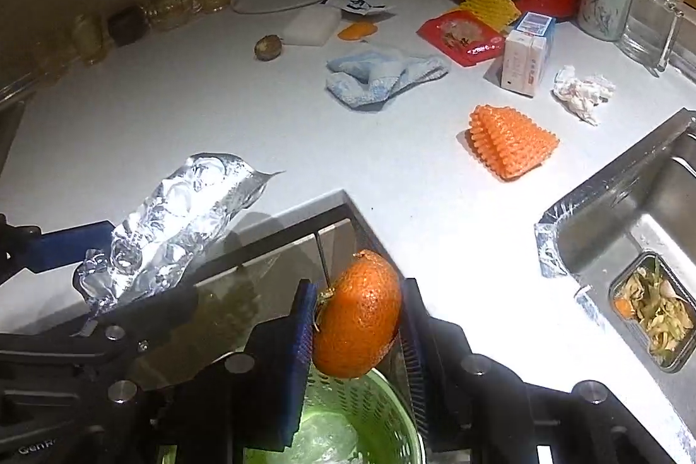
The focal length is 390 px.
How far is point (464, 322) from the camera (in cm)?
23.8
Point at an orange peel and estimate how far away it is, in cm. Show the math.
Location: (357, 315)
Endpoints: (328, 299), (394, 340)
Apparent size = √((394 - 328)² + (340 - 299)²) = 78 px
Actual size ≈ 2.3 cm
Distance from the camera = focal length × actual size / apparent size = 390 × 2.3 / 78 = 11.5 cm
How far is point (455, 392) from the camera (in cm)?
7.2
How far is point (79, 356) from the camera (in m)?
0.090
